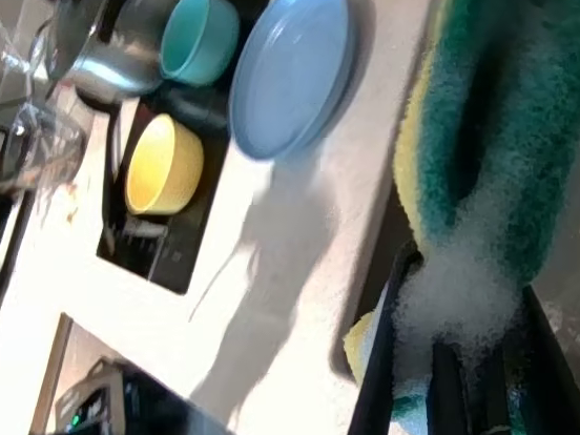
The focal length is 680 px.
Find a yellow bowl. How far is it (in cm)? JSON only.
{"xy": [165, 158], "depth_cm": 83.6}
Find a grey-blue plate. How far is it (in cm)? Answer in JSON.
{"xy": [296, 61], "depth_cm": 73.3}
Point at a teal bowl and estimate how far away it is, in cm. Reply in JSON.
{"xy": [199, 47], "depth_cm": 80.4}
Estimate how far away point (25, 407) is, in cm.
121.0
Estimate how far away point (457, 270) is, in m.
0.107
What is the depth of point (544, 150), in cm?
10.2
